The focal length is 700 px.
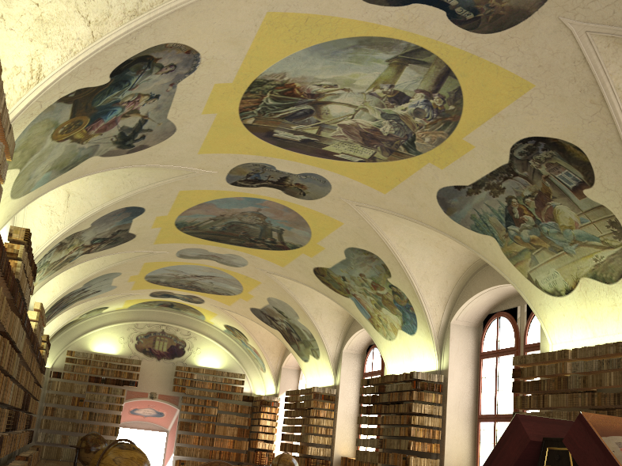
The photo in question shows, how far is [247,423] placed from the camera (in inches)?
1309

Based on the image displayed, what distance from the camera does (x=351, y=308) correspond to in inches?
879

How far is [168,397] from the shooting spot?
33.2 metres

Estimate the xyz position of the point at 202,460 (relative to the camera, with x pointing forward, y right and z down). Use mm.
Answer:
(32958, -5162, 10895)

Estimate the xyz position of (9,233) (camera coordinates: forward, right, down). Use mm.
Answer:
(12135, -5280, -2)

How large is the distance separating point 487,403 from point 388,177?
7056 millimetres

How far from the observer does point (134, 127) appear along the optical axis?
1208cm

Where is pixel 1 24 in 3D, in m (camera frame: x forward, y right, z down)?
(8.43, -3.72, -2.51)

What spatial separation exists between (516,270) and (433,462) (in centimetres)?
590

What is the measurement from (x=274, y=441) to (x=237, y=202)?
58.2ft

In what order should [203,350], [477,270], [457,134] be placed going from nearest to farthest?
[457,134]
[477,270]
[203,350]

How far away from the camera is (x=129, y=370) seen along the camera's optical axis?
32317 millimetres

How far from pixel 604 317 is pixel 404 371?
27.5 ft

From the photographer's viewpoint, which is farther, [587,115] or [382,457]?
[382,457]

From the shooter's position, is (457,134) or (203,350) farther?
(203,350)

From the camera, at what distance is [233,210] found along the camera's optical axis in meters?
18.6

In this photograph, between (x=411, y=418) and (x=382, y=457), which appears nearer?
(x=411, y=418)

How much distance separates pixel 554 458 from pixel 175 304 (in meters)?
29.0

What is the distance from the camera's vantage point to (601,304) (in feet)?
43.3

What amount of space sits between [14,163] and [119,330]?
2433 centimetres

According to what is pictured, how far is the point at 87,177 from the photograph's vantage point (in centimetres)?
1518

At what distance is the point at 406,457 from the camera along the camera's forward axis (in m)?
17.9

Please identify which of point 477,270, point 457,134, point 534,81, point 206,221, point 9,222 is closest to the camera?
point 534,81
